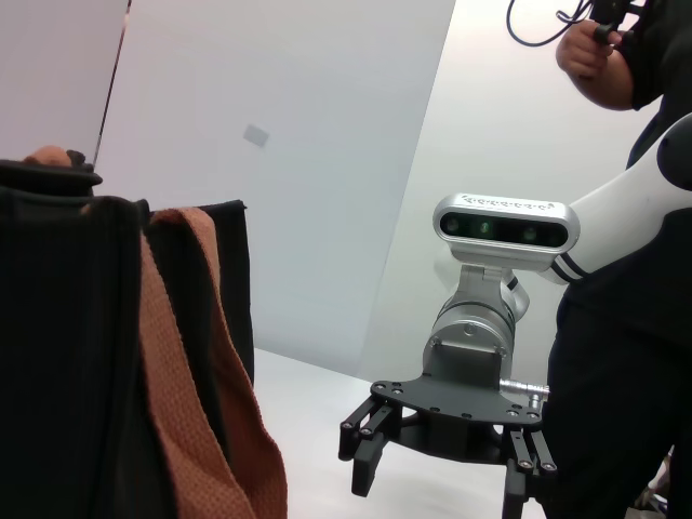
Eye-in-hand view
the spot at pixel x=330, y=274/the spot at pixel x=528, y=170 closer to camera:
spot at pixel x=330, y=274
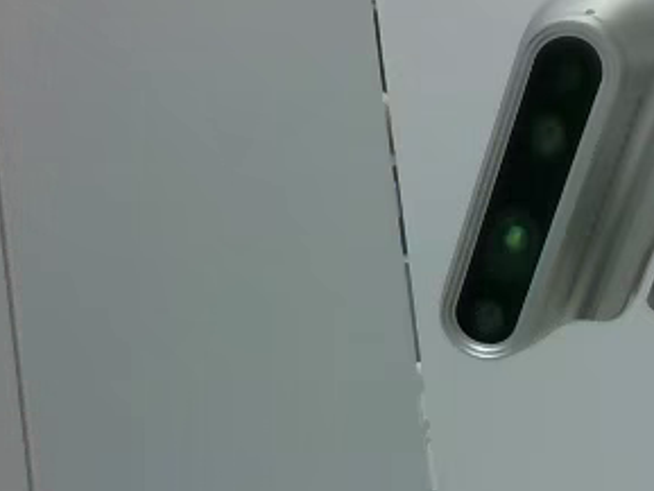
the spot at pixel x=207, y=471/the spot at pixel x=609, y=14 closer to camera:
spot at pixel x=609, y=14
